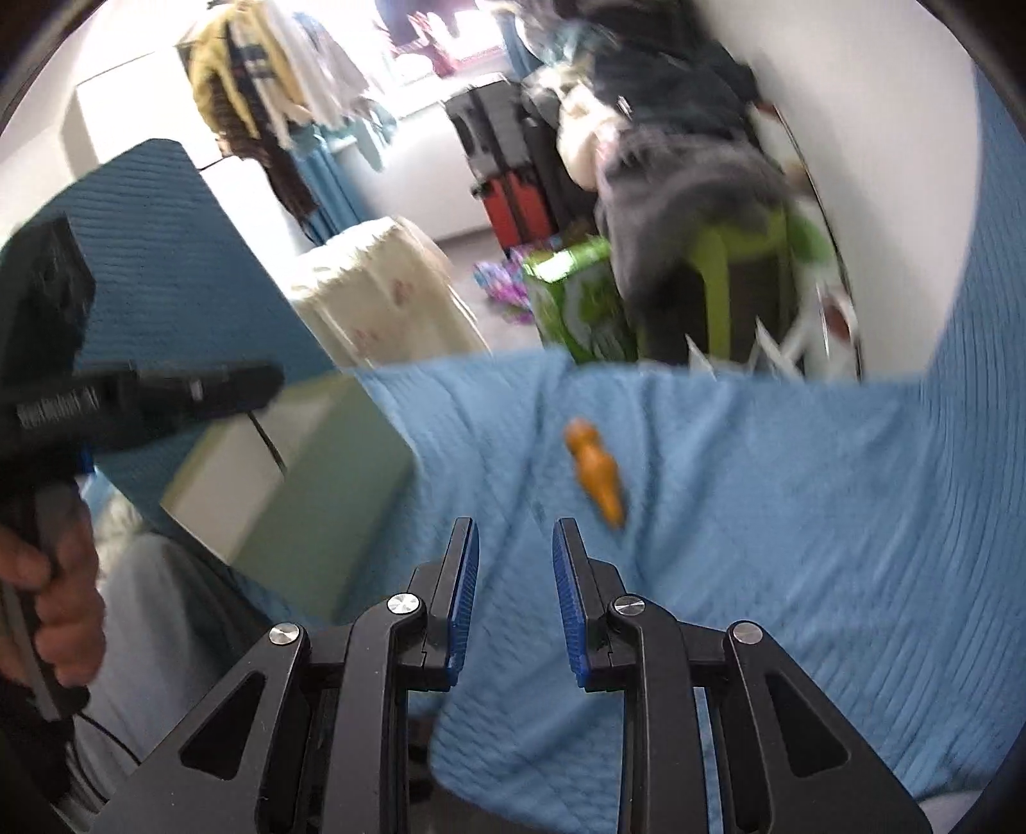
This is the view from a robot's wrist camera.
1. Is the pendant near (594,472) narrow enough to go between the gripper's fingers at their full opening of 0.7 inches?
no
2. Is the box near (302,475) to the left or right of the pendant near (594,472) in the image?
left
